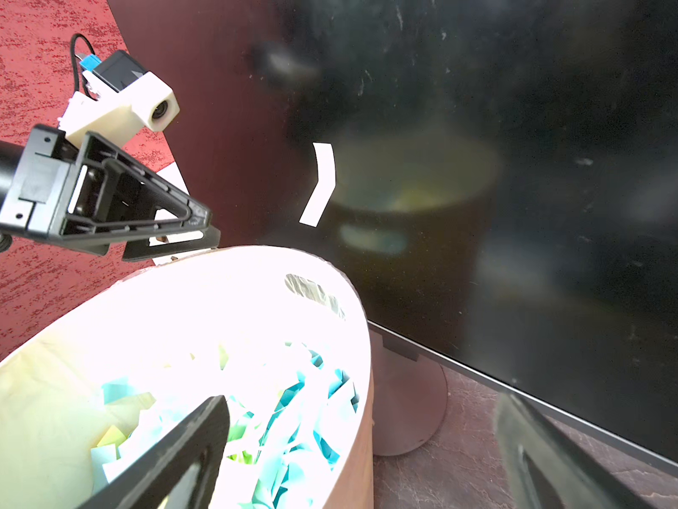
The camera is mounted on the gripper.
1. I need to know: is the spot at (x=337, y=187) nearer the camera than the spot at (x=335, y=242) is?
a) Yes
b) No
a) Yes
2. I need to know: is the note at pixel (x=324, y=180) nearer the camera than the spot at (x=518, y=139) is?
a) No
b) Yes
a) No
3. I need to know: is the spot at (x=448, y=34) nearer the camera than the spot at (x=425, y=281) is?
a) Yes
b) No
a) Yes
4. i need the depth for the spot at (x=151, y=278)
a) 483 mm
b) 291 mm
b) 291 mm
5. What's the camera depth reading for the spot at (x=148, y=332)?
a) 145 mm
b) 100 mm
c) 302 mm
d) 209 mm
c) 302 mm
6. Measure how far the note at pixel (x=324, y=180) and the spot at (x=151, y=278) are from each other.
a) 189 mm
b) 43 mm
c) 91 mm
a) 189 mm
7. From the spot at (x=335, y=242), how far is the spot at (x=518, y=139)?
a) 92 mm
b) 195 mm
b) 195 mm
8. What distance is there between the spot at (x=148, y=332) and the spot at (x=425, y=281)?
a) 427 mm
b) 183 mm
c) 280 mm
c) 280 mm
